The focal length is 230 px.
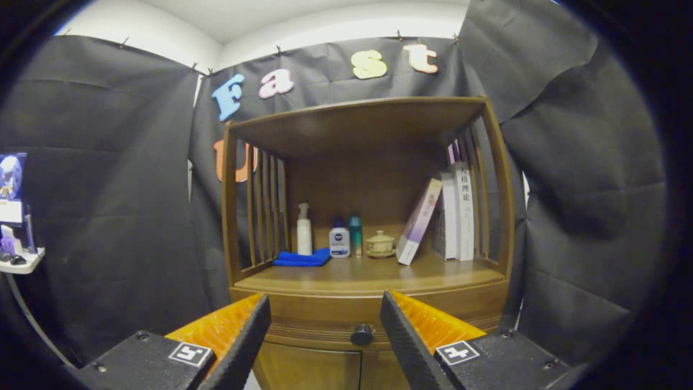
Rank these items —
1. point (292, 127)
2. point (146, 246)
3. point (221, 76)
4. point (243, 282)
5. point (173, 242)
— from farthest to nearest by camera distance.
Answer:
point (221, 76), point (173, 242), point (146, 246), point (292, 127), point (243, 282)

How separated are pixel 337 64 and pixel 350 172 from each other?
105.3 cm

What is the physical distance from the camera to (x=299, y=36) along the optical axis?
155.6 centimetres

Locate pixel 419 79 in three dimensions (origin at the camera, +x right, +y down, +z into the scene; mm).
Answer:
(463, -817, 1196)

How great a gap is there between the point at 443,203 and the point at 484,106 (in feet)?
0.980

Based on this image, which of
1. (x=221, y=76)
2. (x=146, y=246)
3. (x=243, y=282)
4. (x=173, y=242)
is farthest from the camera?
(x=221, y=76)

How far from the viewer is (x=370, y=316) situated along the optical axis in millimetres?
348

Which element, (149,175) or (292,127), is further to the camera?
(149,175)

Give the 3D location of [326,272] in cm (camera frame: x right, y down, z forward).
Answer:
(-4.5, 20.9, 51.9)

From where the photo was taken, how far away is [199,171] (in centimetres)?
107.7

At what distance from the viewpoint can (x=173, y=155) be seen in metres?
0.967

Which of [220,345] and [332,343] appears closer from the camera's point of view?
[220,345]

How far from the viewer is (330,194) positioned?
2.482 feet

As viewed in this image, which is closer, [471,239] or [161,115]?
[471,239]

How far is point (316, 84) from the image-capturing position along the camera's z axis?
1264 millimetres

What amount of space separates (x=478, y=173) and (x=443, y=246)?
23.5cm

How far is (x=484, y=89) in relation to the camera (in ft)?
3.444

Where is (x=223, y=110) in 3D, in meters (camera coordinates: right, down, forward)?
(-0.758, -0.629, 1.213)

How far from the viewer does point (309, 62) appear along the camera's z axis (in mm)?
1313

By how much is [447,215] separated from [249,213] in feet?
1.613

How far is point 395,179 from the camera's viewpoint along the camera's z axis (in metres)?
0.731

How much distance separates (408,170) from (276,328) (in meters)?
0.631

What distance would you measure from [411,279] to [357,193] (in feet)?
1.269
